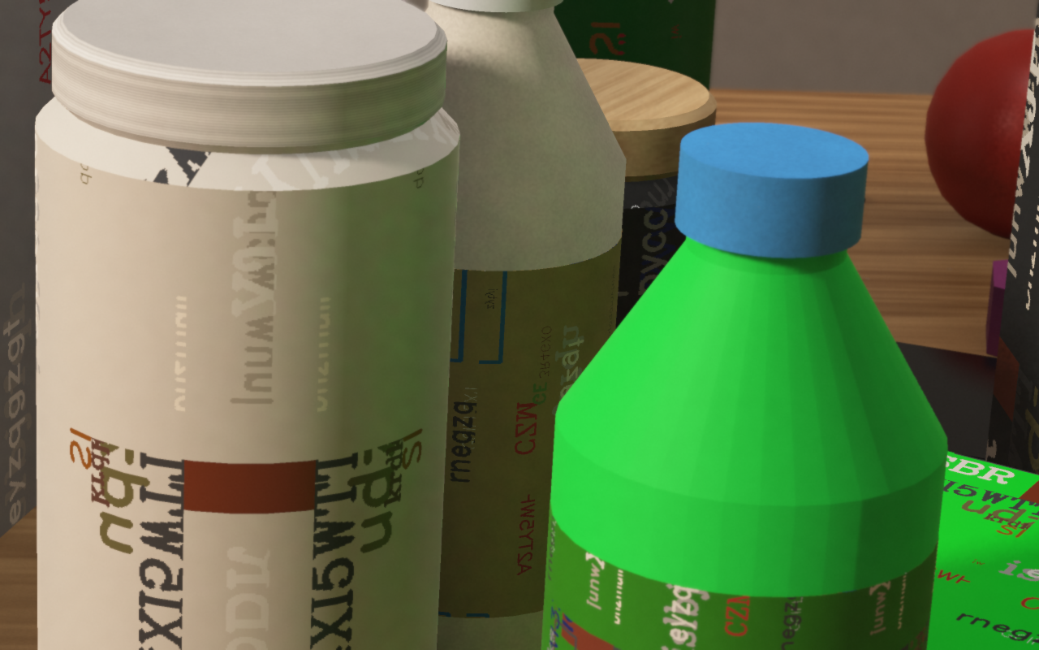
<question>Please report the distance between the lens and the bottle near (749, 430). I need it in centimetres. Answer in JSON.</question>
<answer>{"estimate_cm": 46.5}</answer>
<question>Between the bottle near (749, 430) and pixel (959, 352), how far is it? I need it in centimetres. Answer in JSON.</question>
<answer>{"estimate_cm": 36.4}</answer>
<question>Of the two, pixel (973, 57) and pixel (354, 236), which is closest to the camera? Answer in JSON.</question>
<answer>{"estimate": "pixel (354, 236)"}</answer>
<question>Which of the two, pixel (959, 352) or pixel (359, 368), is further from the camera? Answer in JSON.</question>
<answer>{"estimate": "pixel (959, 352)"}</answer>
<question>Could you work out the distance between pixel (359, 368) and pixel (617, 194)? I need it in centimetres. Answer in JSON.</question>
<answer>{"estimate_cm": 10.0}</answer>
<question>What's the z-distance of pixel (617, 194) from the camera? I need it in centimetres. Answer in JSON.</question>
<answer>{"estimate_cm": 62.1}</answer>
